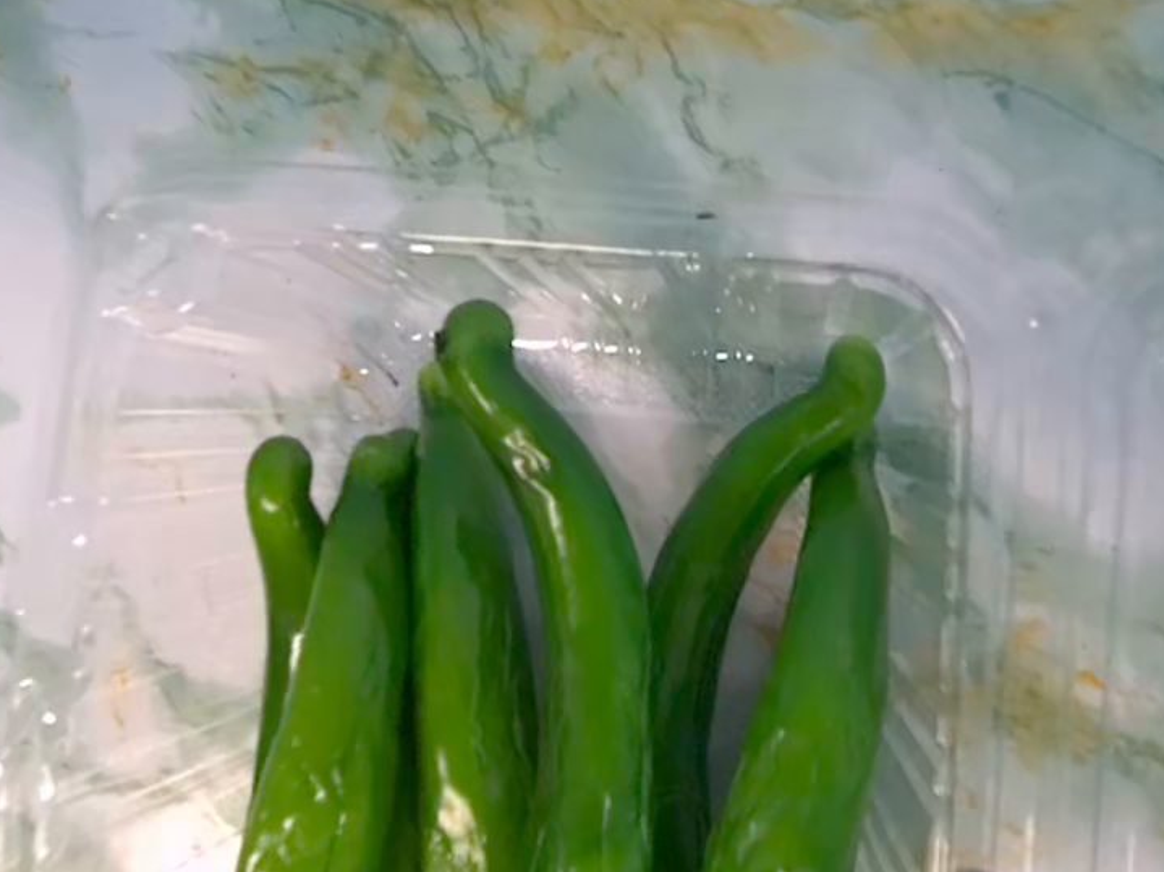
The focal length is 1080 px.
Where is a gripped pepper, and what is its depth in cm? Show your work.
Location: (322, 798)
Edge pixels: (273, 749), (397, 780)
Size in pixels = √((397 - 273)² + (780 - 749)²) = 128 px
True size ≈ 1.9 cm
Depth = focal length × true size / size in pixels = 1080 × 1.9 / 128 = 16.0 cm
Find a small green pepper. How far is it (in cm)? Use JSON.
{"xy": [797, 434], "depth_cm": 18.1}
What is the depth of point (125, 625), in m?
0.207
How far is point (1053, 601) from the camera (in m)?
0.185
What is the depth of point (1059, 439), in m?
0.187
